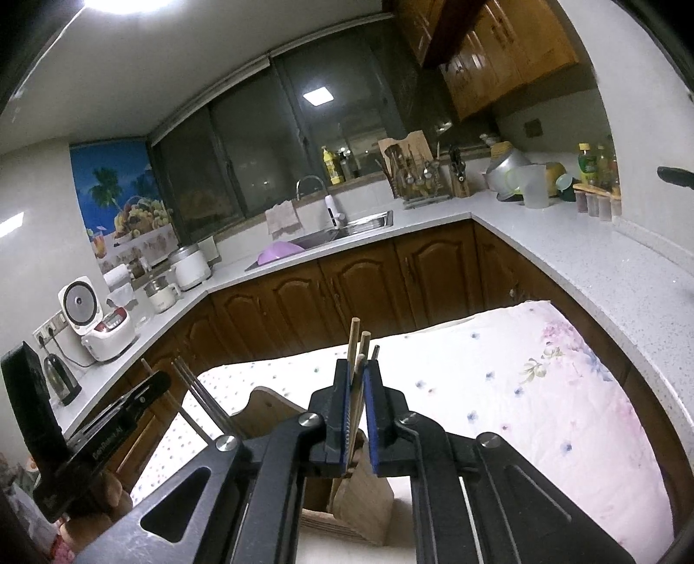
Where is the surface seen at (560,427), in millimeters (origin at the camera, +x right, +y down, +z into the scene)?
(244, 152, 214)

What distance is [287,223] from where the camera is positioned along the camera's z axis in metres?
1.684

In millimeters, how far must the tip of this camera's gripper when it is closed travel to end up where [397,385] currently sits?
289

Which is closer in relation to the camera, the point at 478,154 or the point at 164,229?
the point at 478,154

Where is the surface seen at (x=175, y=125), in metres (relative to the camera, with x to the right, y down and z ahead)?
(-1.504, -1.463, 1.529)

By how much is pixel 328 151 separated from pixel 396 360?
4.785 feet

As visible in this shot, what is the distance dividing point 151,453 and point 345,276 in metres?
1.214

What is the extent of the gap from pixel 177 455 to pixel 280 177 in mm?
1801

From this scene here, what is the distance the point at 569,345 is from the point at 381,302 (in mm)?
973

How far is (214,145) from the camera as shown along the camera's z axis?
1.644 metres

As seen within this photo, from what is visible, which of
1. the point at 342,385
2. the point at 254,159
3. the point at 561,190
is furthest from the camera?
the point at 254,159

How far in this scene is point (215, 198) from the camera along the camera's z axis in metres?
1.844

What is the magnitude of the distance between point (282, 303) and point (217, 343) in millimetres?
470

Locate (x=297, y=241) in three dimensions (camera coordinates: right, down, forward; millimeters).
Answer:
(-352, -365, 1670)

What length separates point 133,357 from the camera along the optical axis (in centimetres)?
82.4

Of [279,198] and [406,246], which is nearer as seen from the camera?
[406,246]

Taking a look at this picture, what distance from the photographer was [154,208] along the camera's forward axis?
170.3 centimetres

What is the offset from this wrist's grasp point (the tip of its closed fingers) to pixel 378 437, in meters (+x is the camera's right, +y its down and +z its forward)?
(0.007, 0.005, -0.057)

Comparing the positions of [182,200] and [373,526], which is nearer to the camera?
[373,526]

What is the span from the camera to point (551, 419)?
9.04 inches

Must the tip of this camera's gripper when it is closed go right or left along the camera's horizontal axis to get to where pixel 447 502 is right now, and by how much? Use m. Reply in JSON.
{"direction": "right", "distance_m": 0.021}

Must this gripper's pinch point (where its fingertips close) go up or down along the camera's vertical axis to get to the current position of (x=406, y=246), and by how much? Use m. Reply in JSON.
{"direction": "up", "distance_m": 0.256}

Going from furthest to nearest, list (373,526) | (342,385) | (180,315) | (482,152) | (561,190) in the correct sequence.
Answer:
(482,152)
(180,315)
(561,190)
(373,526)
(342,385)

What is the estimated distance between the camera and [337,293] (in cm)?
126.9

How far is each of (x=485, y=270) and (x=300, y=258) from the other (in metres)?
0.825

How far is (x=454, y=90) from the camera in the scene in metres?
1.155

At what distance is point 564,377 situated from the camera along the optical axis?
0.872 ft
